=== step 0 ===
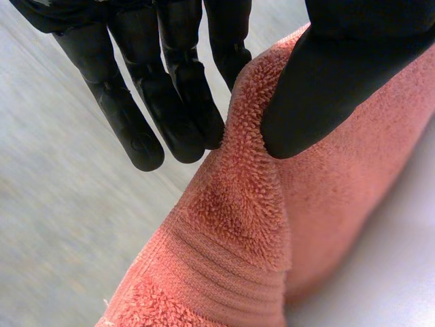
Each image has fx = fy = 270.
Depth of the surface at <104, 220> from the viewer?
About 25.2 in.
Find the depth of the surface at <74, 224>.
About 24.0 in.
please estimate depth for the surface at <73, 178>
About 24.4 in.
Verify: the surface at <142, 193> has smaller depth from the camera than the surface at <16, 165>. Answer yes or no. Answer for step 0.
No.
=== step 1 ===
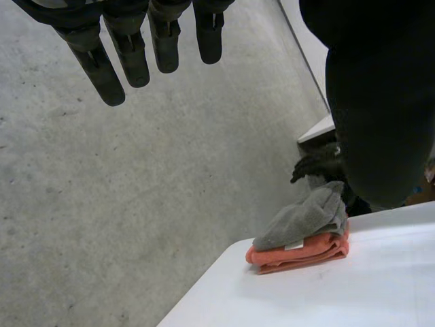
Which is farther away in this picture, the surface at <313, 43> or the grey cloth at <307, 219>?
The surface at <313, 43>.
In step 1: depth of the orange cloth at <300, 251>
About 21.9 in.
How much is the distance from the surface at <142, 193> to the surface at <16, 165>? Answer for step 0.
About 10.9 in.
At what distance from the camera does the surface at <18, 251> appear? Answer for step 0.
About 22.0 in.
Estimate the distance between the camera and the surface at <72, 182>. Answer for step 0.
About 24.4 in.
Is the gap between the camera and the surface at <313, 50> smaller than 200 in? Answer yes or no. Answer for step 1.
Yes.
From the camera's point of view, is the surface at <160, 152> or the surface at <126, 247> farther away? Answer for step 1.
The surface at <160, 152>.
